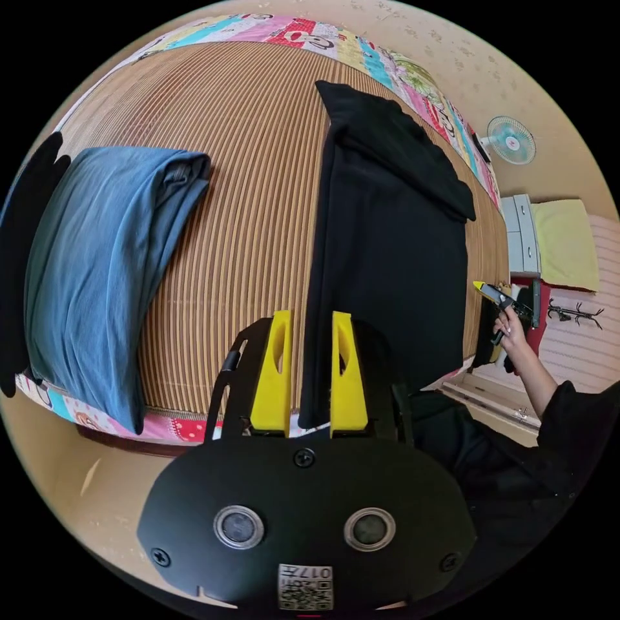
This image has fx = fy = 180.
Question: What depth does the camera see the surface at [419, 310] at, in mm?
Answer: 353 mm

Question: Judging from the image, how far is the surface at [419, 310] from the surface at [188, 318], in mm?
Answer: 419 mm

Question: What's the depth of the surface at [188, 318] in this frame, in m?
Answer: 0.206 m

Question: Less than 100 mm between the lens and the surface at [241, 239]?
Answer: no

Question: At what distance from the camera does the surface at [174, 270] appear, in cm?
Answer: 19.1 cm

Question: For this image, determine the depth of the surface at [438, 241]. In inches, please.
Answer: 14.0 in

